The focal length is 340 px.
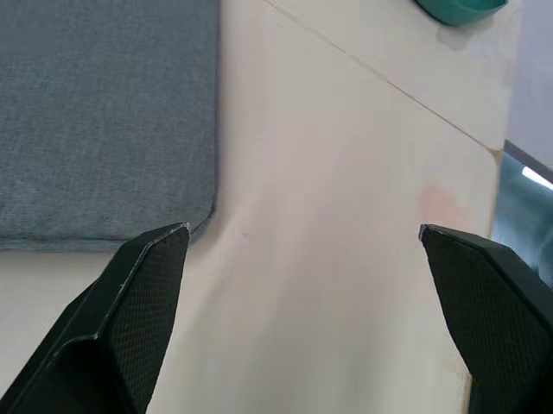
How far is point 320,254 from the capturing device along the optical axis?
8.18 inches

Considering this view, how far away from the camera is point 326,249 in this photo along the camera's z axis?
0.689 feet

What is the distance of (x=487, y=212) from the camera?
11.39 inches

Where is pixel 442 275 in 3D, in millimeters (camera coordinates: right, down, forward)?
(46, 19, 91)

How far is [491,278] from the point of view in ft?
0.23

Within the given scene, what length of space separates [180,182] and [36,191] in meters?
0.07

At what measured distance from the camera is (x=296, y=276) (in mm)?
197

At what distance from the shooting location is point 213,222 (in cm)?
19.1

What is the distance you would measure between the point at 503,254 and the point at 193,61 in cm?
20.8

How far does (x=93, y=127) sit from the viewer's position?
0.18 metres

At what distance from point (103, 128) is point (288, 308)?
0.452ft

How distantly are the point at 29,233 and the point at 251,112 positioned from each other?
0.488ft

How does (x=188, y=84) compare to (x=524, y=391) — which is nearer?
(x=524, y=391)

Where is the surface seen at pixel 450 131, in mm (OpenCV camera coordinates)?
(172, -74, 326)

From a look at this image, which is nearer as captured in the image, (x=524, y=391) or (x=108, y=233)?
(x=524, y=391)

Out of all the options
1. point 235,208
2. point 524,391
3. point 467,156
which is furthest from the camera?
point 467,156

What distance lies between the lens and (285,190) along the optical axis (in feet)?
0.72

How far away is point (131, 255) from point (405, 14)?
1.484 feet

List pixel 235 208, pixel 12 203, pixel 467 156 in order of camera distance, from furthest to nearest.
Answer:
1. pixel 467 156
2. pixel 235 208
3. pixel 12 203

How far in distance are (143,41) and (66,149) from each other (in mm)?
88

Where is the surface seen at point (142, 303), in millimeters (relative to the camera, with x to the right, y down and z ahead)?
(-27, 20, 69)

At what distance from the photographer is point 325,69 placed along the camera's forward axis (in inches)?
11.70
